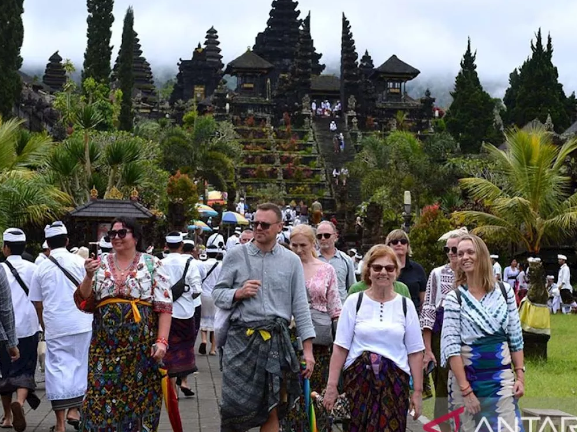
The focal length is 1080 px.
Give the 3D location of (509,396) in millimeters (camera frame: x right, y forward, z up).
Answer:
(1275, 6191, -1041)

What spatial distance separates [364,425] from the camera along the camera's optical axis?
21.2ft

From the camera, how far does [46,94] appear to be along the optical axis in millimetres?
61660

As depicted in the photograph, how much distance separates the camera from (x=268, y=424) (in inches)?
282

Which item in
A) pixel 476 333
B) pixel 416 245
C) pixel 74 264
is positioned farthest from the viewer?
pixel 416 245

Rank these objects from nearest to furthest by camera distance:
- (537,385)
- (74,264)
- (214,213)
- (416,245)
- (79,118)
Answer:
1. (74,264)
2. (537,385)
3. (416,245)
4. (79,118)
5. (214,213)

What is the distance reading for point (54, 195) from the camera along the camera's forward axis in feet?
72.7

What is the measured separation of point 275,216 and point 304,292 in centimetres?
55

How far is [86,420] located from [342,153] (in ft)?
185

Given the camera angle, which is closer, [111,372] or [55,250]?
[111,372]

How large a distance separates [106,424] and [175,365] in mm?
4083

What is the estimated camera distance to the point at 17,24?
35934mm

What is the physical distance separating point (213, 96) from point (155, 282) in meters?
72.0

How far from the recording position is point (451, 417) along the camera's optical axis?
644 centimetres

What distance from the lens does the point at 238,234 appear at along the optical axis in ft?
78.8

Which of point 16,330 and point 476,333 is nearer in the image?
point 476,333

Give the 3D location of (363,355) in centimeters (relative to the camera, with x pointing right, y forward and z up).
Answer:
(45, 648, -84)

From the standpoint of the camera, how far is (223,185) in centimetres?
5139

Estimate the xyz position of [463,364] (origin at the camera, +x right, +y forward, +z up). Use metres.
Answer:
(1.01, 6.22, -0.86)

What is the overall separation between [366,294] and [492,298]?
80 centimetres

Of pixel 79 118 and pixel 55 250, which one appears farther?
pixel 79 118

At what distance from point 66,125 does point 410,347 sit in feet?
129

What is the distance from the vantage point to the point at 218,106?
70.0 meters
